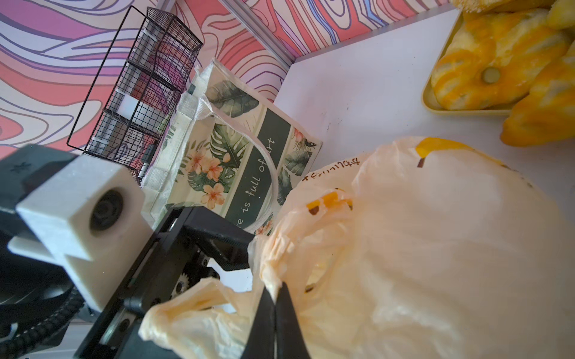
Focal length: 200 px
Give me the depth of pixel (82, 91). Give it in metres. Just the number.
0.500
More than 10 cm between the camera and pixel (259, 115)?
Yes
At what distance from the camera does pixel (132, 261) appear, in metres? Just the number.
0.133
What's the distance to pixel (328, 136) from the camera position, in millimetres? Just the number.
427
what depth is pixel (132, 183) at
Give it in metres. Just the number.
0.107
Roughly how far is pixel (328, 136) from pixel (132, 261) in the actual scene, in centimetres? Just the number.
38.3
